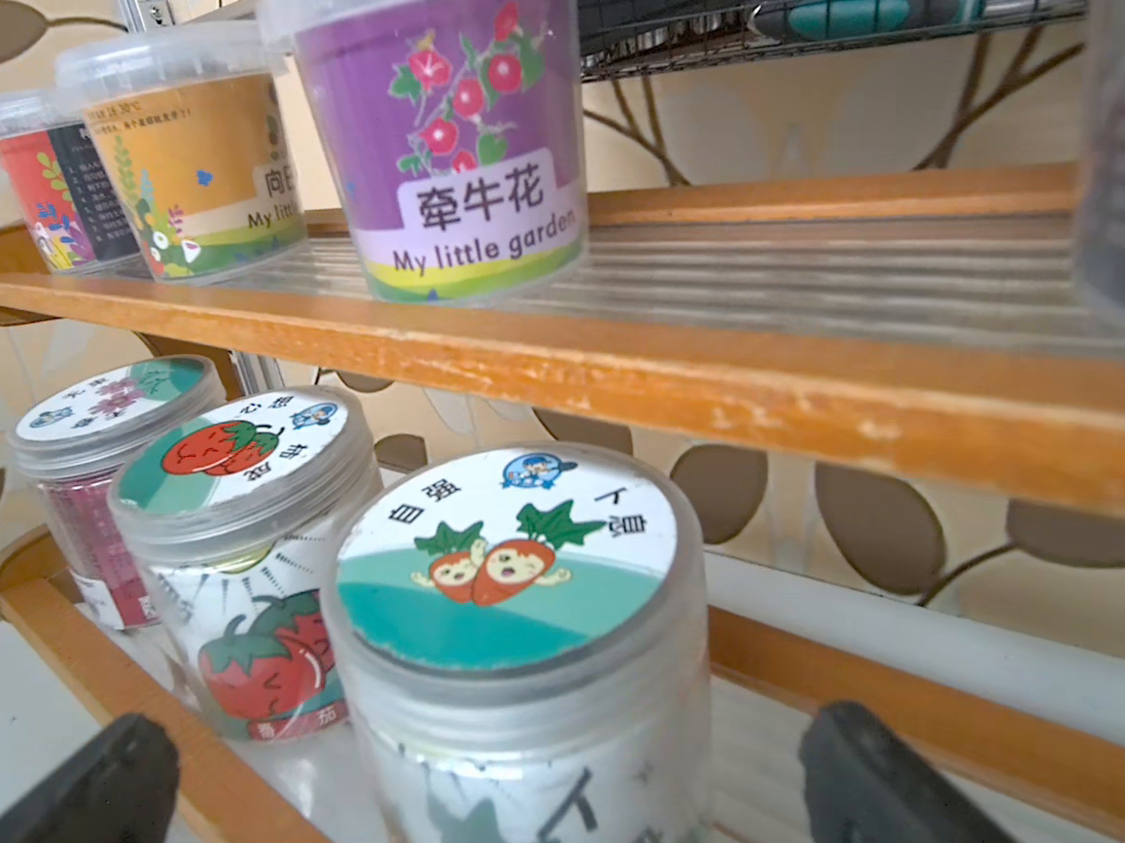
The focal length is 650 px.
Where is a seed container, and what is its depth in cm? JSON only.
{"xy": [521, 678], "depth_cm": 11.3}
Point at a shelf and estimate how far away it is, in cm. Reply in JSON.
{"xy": [740, 406], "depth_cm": 7.6}
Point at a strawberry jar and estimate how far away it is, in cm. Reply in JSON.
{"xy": [254, 556], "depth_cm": 19.0}
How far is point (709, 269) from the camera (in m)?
0.12
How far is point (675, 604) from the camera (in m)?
0.12
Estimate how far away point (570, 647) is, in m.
0.11
